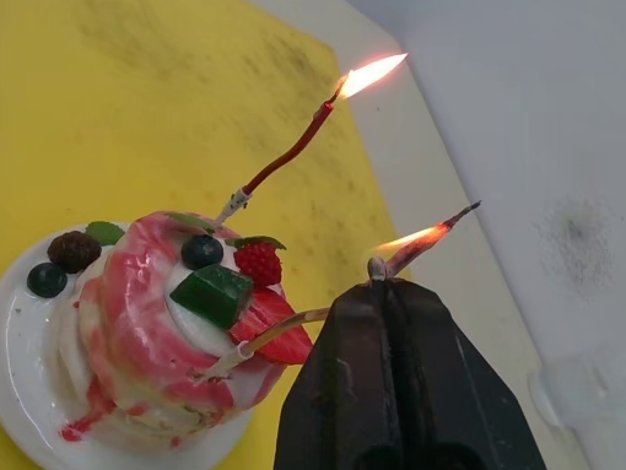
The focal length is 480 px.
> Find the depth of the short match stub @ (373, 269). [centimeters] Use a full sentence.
Along the camera's viewing axis, the short match stub @ (373, 269) is 10.7 centimeters out.
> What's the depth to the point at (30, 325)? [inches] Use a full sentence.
Relative to the camera, the point at (30, 325) sits at a depth of 7.4 inches.
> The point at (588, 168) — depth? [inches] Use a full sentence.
Measured from the camera, the point at (588, 168) is 23.5 inches away.
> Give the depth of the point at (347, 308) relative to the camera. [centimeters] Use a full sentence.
The z-distance from the camera to the point at (347, 308) is 8.1 centimeters.
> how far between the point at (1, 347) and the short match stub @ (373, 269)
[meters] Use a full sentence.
The segment joining the point at (1, 347) and the short match stub @ (373, 269) has a length of 0.153 meters.
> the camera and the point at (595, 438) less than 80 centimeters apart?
Yes.
